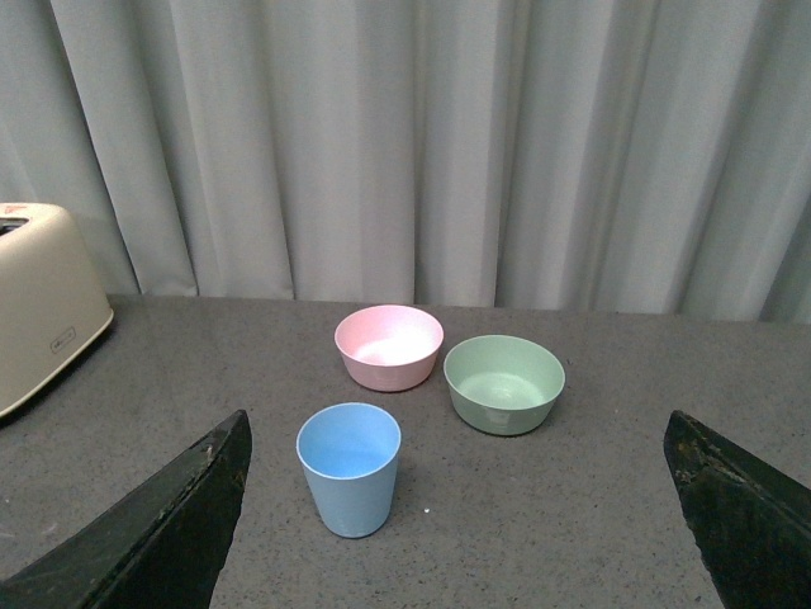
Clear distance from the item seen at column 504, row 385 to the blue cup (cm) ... 9.6
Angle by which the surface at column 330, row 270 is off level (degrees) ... 86
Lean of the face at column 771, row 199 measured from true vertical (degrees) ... 3
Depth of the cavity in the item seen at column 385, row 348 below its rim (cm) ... 3.9
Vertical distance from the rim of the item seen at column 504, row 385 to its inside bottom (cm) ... 4.0
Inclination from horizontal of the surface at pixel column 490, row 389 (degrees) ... 2
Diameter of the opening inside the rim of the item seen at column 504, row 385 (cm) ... 11.8
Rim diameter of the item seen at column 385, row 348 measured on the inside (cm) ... 11.8
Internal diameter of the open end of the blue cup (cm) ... 7.1
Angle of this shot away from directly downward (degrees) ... 60
